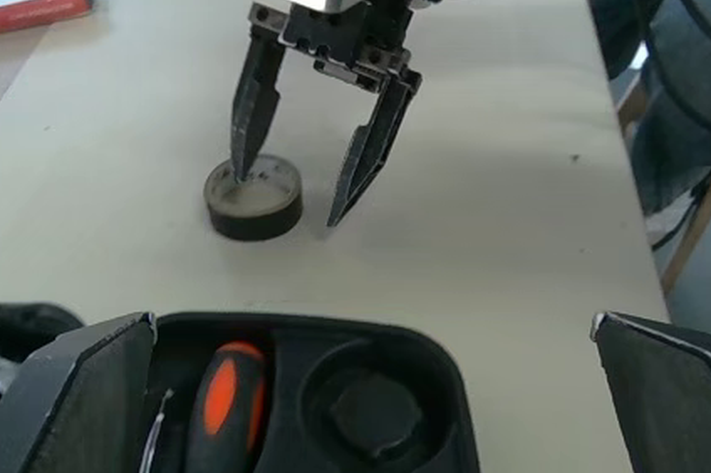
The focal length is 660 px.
> width of the small round dark tape roll? Report lengths in centimetres.
4.4
